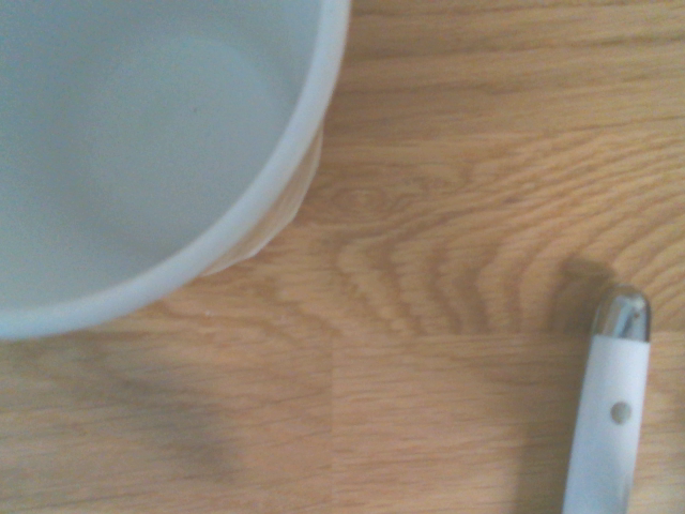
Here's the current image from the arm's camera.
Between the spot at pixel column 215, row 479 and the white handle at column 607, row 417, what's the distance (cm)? about 10 cm
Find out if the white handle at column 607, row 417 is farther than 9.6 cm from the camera yes
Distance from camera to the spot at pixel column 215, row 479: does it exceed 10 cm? yes
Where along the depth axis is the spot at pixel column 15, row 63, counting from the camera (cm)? about 15 cm
